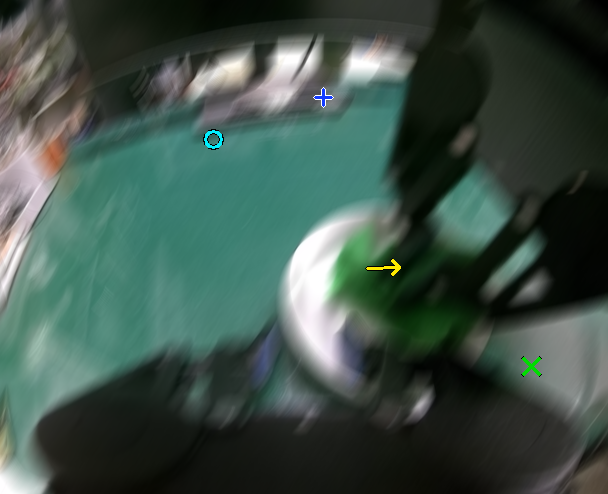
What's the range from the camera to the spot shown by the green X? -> About 152 millimeters
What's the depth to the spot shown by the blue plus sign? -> About 371 millimeters
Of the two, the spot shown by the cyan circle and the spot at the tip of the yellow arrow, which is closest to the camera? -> The spot at the tip of the yellow arrow
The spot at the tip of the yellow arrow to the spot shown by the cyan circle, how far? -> About 290 millimeters
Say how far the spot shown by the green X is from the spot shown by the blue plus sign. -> About 417 millimeters
